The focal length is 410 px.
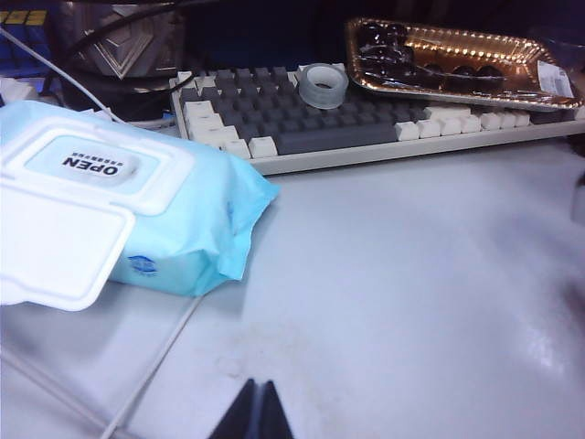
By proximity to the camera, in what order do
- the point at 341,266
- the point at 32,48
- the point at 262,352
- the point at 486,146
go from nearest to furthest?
the point at 262,352
the point at 341,266
the point at 32,48
the point at 486,146

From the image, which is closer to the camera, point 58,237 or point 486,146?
point 58,237

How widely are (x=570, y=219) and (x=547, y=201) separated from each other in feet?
0.084

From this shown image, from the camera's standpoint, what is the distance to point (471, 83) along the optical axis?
1.325ft

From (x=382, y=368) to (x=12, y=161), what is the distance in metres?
0.247

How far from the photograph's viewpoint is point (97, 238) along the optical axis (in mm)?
220

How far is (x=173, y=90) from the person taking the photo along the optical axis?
1.208ft

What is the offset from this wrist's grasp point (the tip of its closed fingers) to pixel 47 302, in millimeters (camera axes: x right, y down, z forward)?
(-108, 0, 98)

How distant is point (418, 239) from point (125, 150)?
22.1 centimetres

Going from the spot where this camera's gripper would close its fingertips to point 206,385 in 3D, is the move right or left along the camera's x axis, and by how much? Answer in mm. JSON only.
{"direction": "left", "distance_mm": 41}

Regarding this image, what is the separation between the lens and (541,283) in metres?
0.301

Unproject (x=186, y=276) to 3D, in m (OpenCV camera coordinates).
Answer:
(-0.067, 0.033, 0.245)

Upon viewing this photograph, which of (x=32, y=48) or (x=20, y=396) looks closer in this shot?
(x=20, y=396)

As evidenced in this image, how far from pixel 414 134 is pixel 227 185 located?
0.185 m

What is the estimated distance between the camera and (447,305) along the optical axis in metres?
0.279

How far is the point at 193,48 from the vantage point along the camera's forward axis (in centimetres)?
41.8

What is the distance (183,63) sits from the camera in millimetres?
390

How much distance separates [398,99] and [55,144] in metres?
0.287

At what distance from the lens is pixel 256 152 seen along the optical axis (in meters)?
0.328

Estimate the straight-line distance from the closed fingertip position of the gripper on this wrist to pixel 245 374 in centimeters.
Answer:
14.3

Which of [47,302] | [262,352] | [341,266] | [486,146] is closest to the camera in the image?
[47,302]

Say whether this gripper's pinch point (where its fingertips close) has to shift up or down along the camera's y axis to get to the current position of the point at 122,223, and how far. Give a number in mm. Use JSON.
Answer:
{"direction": "up", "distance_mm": 36}

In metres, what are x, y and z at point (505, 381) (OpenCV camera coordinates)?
(0.119, 0.093, 0.242)

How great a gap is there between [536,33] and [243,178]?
439mm

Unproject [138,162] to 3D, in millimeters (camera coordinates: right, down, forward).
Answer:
(-104, -37, 267)

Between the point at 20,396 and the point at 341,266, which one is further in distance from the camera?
the point at 341,266

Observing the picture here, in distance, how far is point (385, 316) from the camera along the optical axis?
266mm
